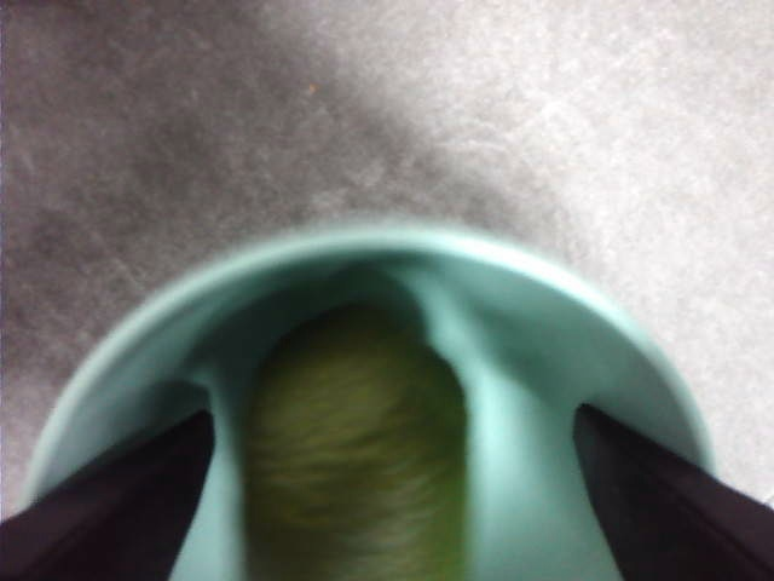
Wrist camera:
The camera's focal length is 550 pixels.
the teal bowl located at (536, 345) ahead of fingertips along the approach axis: 1.5cm
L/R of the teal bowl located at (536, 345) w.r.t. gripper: right
